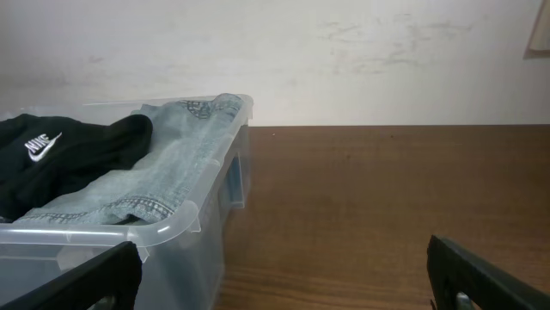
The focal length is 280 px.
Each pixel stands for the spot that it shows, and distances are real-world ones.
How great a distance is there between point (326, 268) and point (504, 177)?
0.314 meters

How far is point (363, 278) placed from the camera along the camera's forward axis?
28.0cm

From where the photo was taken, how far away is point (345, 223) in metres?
0.351

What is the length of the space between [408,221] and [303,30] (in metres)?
0.391

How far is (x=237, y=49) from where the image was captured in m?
0.579

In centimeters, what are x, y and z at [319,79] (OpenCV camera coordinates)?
(9.7, -15.3, 57.7)

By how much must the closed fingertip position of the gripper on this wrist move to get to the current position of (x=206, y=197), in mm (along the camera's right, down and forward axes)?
(-51, -1, 122)

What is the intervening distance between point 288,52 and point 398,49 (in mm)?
209

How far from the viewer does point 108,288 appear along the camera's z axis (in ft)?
0.243

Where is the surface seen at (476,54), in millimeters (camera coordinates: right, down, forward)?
(371, -180, 502)

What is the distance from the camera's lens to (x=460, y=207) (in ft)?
1.178

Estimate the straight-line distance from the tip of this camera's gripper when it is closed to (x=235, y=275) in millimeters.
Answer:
226

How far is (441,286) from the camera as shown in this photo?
81mm

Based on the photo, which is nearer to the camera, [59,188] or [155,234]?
[155,234]

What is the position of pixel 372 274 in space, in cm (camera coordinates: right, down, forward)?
(10.2, 12.3, 28.4)

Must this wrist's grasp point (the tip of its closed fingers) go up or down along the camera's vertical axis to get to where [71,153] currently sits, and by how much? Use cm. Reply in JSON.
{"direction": "up", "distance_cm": 3.5}

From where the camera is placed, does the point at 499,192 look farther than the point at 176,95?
No

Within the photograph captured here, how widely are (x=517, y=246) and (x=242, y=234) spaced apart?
30.7 cm

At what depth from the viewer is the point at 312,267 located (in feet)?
0.976

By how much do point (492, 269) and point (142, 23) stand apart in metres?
0.690

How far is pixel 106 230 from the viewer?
179 millimetres

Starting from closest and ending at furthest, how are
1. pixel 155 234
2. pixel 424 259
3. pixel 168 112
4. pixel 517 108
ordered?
1. pixel 424 259
2. pixel 155 234
3. pixel 168 112
4. pixel 517 108

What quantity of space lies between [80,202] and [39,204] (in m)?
0.043

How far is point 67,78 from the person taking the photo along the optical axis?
2.275 feet

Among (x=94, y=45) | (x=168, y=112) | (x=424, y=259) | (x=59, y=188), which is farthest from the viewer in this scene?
(x=94, y=45)

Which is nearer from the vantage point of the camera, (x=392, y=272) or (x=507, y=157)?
(x=392, y=272)

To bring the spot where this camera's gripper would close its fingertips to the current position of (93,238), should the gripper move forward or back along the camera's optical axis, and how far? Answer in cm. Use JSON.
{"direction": "forward", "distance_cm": 8.3}
